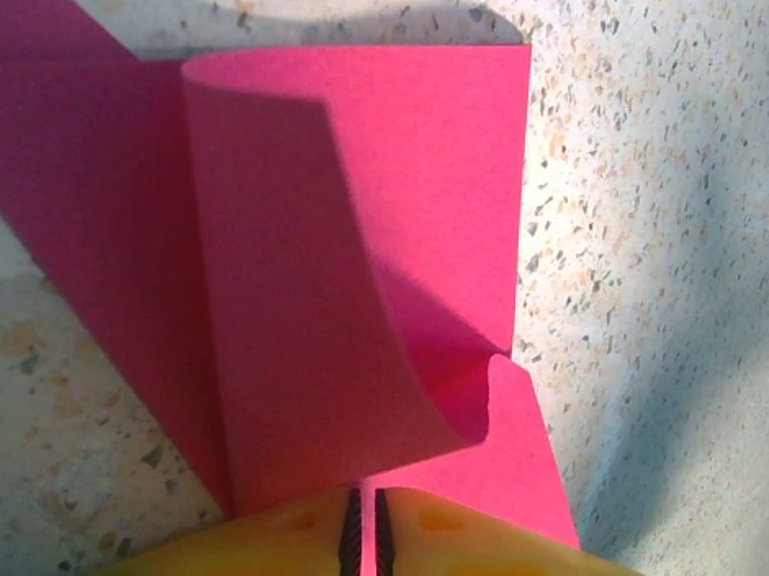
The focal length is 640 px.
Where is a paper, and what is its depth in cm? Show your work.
Pixel: (277, 229)
Edge pixels: (196, 474), (287, 50)
Apparent size = √((287 − 196)² + (474 − 50)²) = 434 px
Physical size ≈ 4.8 cm
Distance = focal length × physical size / apparent size = 640 × 4.8 / 434 = 7.1 cm
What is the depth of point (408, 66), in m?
0.08
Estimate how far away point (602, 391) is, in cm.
15.5
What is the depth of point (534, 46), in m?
0.10
